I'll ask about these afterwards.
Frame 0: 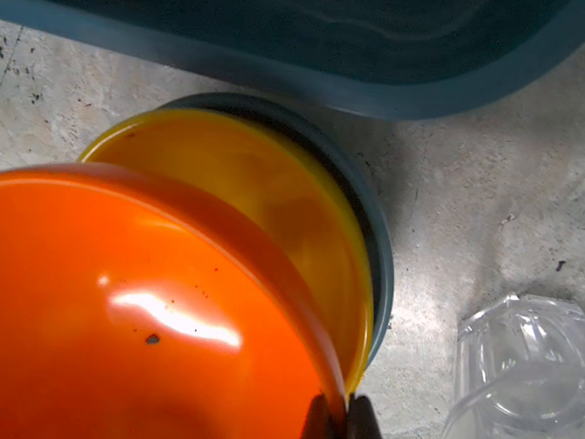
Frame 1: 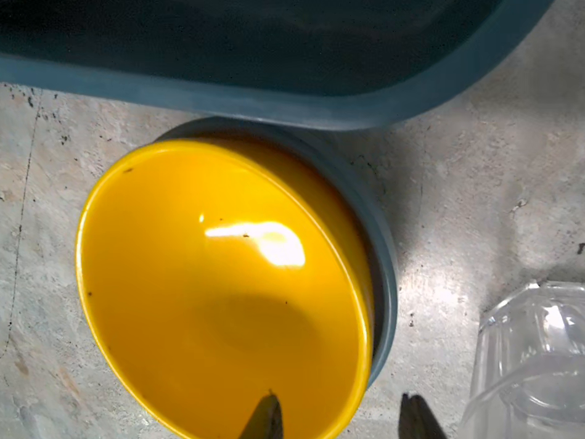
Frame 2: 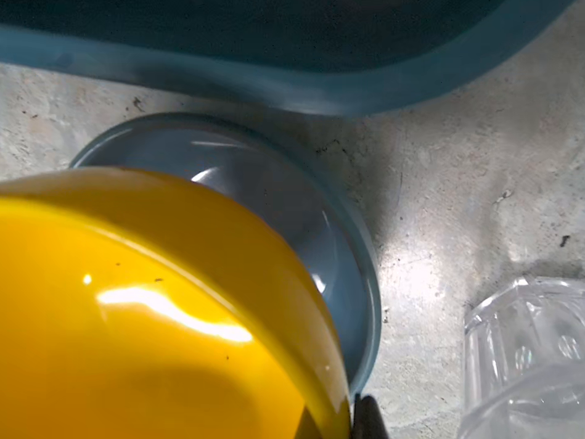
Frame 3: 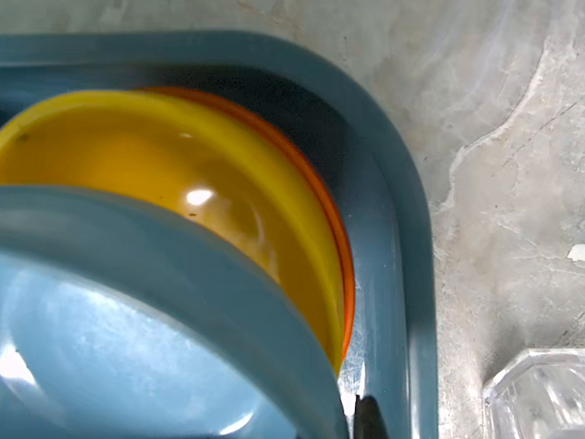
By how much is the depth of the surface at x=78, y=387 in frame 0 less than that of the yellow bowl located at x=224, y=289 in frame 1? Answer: 0.042 m
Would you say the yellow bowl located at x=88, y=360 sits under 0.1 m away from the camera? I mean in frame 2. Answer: no
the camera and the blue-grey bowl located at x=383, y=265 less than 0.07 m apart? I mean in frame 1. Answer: no
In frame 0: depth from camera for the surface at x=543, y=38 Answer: 0.078 m
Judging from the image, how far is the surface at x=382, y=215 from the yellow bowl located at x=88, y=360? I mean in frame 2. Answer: 0.108 m
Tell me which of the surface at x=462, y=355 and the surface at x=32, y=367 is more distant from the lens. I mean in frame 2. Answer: the surface at x=462, y=355
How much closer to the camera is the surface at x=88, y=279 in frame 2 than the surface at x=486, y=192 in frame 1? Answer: 0.023 m
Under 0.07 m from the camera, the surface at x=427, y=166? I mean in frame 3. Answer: no
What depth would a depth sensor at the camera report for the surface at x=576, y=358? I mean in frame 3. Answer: 0.163 m
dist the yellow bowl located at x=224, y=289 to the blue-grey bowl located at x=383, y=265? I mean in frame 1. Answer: 0.071 m
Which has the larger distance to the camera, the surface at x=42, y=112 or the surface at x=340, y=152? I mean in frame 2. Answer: the surface at x=42, y=112
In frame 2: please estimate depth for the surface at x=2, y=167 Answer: 0.207 m
